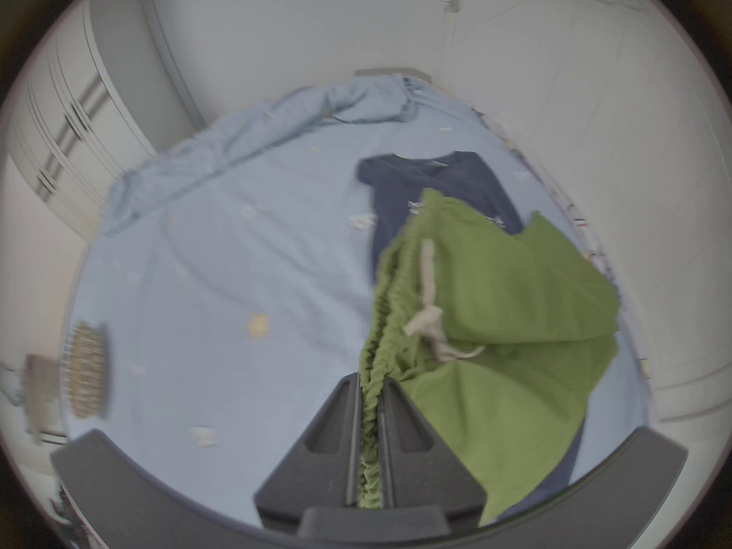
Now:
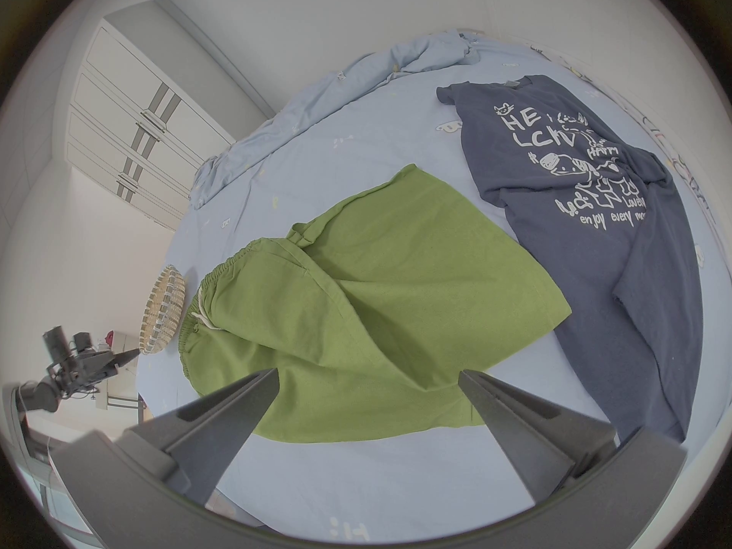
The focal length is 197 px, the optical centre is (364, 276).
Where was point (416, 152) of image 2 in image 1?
[321, 254]
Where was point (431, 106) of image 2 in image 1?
[348, 184]
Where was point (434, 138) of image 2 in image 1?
[342, 235]
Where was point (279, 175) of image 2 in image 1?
[186, 233]
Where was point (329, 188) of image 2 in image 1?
[232, 278]
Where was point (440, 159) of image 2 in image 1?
[343, 270]
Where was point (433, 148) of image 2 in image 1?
[338, 251]
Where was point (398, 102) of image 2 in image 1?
[318, 166]
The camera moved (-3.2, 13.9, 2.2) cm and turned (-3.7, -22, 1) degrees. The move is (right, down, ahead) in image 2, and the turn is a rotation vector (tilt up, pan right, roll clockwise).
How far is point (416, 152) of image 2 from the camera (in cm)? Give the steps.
Same point in image 1: (321, 254)
Lens distortion: too large to triangulate
Estimated depth ≈ 27.2 cm
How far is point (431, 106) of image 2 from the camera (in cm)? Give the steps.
Same point in image 1: (348, 184)
Lens distortion: too large to triangulate
Estimated depth ≈ 31.3 cm
